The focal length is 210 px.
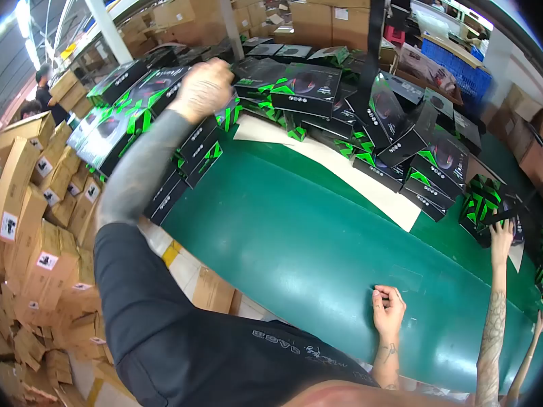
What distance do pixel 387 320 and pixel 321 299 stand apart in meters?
0.17

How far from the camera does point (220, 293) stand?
0.97 meters

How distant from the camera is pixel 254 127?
0.71 meters

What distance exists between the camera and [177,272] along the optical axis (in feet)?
3.84

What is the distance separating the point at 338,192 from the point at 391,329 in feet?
1.24

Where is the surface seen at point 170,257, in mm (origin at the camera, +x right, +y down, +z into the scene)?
(-671, 354, 1234)

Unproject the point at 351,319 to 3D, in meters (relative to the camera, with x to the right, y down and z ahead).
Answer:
(0.189, 0.267, 0.404)

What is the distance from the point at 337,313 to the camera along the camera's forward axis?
41.8 cm

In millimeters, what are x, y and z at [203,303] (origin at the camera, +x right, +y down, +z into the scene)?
(-344, 505, 929)

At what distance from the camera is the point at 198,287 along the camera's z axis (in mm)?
971

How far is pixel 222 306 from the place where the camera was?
3.116 ft

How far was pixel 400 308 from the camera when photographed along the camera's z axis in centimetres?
33.9

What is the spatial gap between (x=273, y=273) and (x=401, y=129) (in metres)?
0.51

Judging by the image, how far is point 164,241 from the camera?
1.37 meters

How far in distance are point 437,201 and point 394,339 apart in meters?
0.37

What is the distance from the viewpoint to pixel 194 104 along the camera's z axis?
1.071 feet
